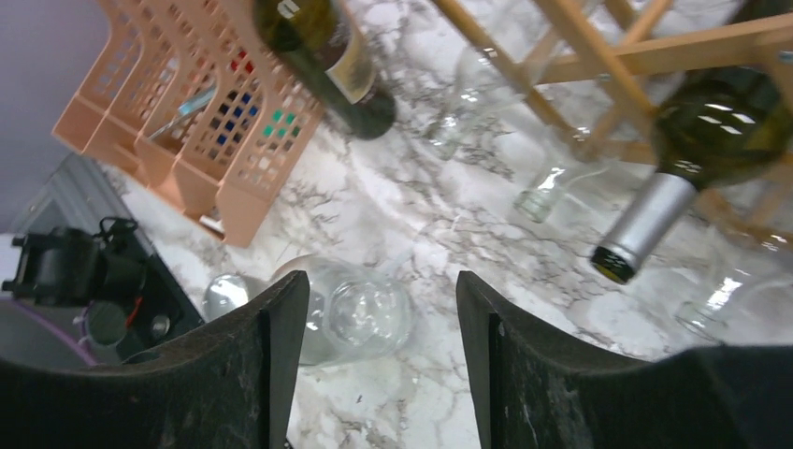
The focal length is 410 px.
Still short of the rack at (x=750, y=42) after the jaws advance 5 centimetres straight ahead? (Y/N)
Y.

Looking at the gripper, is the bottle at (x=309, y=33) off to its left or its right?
Left.

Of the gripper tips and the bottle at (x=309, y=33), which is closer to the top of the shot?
The bottle at (x=309, y=33).

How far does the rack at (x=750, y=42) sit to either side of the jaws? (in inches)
Right 6.9 inches.

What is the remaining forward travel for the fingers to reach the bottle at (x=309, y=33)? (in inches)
Roughly 9.9 inches.

